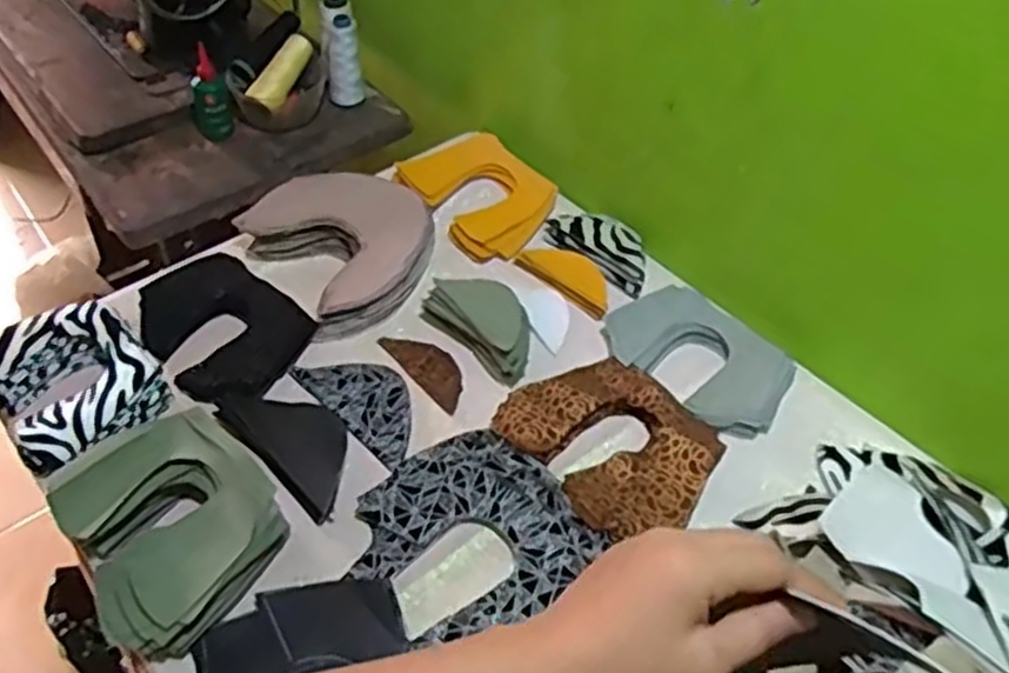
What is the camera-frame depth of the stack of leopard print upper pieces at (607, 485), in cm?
71.9
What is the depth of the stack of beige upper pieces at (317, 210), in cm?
88.6
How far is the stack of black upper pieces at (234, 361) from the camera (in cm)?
82.8
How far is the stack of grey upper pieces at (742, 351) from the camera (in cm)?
77.7
